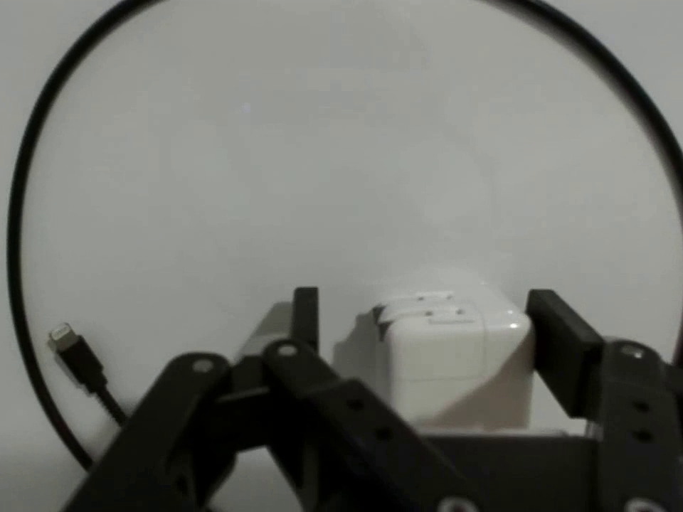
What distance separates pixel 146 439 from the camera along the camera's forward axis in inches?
3.55

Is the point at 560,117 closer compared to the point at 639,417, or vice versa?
the point at 639,417

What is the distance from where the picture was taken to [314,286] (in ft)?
0.567

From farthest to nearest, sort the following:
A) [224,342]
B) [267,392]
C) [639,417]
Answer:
[224,342] > [267,392] > [639,417]

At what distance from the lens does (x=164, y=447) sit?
8.8 centimetres

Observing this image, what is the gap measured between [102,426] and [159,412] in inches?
4.10

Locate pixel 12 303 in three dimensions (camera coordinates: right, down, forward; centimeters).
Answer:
(-10.7, 1.5, 16.8)

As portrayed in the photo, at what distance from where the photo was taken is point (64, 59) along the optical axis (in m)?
0.150

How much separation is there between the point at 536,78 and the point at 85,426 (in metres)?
0.189

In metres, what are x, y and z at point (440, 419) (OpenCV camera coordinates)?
(0.028, 0.046, 0.148)

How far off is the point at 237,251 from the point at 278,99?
0.162ft

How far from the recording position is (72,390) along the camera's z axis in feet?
0.587

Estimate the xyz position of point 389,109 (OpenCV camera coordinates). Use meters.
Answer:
(0.014, -0.044, 0.159)

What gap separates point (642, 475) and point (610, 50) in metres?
0.129

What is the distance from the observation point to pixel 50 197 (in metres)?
0.160

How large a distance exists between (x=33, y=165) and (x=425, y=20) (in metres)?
0.125

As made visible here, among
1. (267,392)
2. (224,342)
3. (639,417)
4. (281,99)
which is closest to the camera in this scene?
(639,417)

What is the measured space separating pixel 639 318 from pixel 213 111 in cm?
15.8

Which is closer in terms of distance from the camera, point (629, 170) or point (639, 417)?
point (639, 417)

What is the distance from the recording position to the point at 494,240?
172mm

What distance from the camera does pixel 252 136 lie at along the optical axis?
0.158 metres

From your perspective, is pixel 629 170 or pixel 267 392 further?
pixel 629 170

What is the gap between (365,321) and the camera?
0.582ft
